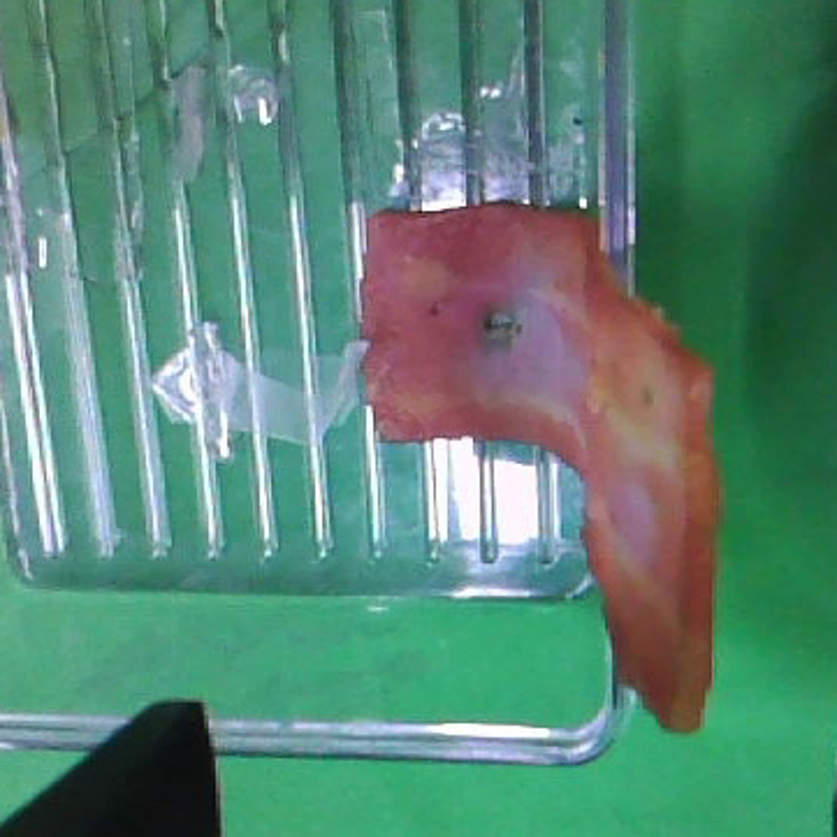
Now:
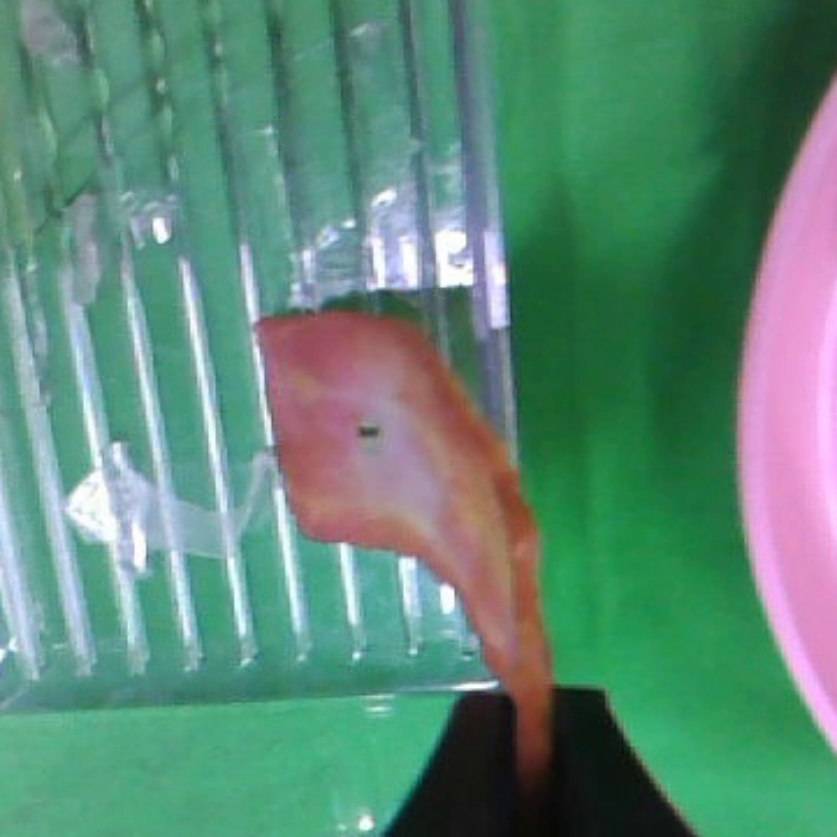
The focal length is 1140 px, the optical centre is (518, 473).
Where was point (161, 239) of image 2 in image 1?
[264, 120]
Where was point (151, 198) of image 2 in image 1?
[259, 76]
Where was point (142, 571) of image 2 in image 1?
[225, 455]
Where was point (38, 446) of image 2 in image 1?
[128, 322]
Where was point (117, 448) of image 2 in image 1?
[207, 328]
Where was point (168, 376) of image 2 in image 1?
[262, 260]
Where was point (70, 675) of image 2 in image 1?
[144, 556]
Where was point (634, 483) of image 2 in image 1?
[723, 399]
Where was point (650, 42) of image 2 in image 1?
out of view
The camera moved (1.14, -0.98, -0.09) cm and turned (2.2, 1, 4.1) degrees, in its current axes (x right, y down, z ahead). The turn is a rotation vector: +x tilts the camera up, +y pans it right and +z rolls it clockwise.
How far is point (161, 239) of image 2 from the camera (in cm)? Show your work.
Match in image 1: (264, 120)
Lens distortion: small
Corrected for the turn = (264, 120) rotated by (-2.2, -1, -4.1) degrees = (223, 186)
Shift in x = 223 - 161 = 62 px
Pixels from centre = 223 - 518 = -295 px
Depth = (focal length * move right - pixels from centre * move ahead) / shift = (1140 * 1.14 - (-295) * (-0.09)) / 62 = (1299.6 - 26.55) / 62 = 1273.05 / 62 = 20.5 cm
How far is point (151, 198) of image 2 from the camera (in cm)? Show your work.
Match in image 1: (259, 76)
Lens distortion: small
Corrected for the turn = (259, 76) rotated by (-2.2, -1, -4.1) degrees = (215, 143)
Shift in x = 215 - 151 = 64 px
Pixels from centre = 215 - 518 = -303 px
Depth = (focal length * move right - pixels from centre * move ahead) / shift = (1140 * 1.14 - (-303) * (-0.09)) / 64 = (1299.6 - 27.27) / 64 = 1272.33 / 64 = 19.9 cm
